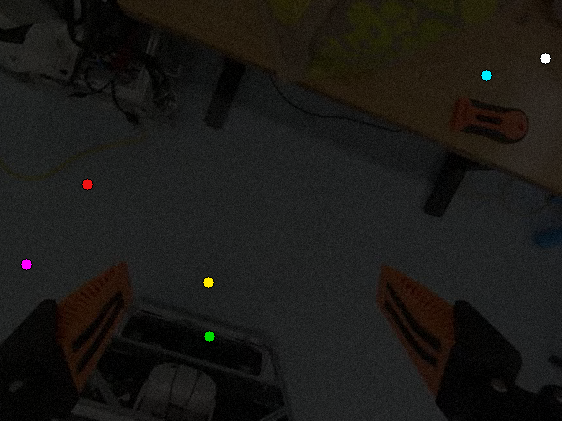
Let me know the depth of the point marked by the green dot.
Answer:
101 centimeters
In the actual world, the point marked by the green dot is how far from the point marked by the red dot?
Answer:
68 centimeters
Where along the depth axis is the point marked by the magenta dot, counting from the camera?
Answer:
102 centimeters
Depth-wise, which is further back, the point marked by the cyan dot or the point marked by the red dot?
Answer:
The point marked by the red dot
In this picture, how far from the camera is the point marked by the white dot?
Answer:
48 centimeters
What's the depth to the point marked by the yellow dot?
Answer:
113 centimeters
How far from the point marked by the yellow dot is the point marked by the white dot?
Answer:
105 centimeters
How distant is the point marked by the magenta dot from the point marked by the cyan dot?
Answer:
137 centimeters
